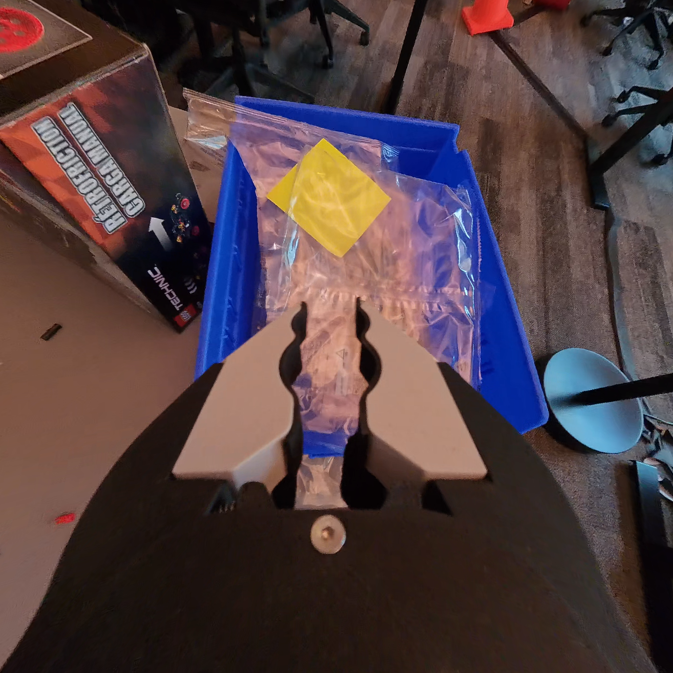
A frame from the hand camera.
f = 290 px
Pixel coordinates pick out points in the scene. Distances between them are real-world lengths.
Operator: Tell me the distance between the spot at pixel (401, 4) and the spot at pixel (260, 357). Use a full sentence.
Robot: Measured point to point, the spot at pixel (401, 4) and the spot at pixel (260, 357) are 317.3 centimetres apart.
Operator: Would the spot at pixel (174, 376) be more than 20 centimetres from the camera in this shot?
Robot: yep
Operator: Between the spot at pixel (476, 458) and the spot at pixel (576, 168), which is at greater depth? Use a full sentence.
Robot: Between the spot at pixel (476, 458) and the spot at pixel (576, 168), the greater distance from the camera belongs to the spot at pixel (576, 168).
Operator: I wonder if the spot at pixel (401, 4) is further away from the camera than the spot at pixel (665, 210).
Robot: yep
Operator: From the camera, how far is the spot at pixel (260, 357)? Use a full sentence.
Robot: Looking through the camera, the spot at pixel (260, 357) is about 9.5 centimetres away.
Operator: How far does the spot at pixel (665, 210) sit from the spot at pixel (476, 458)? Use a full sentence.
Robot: Measured point to point, the spot at pixel (476, 458) and the spot at pixel (665, 210) are 250.2 centimetres apart.
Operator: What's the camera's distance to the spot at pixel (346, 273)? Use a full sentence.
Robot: The spot at pixel (346, 273) lies at roughly 21.6 centimetres from the camera.
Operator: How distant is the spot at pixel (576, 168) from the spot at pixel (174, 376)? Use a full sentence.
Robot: Measured in 3D, the distance from the spot at pixel (174, 376) to the spot at pixel (576, 168) is 230.3 centimetres.
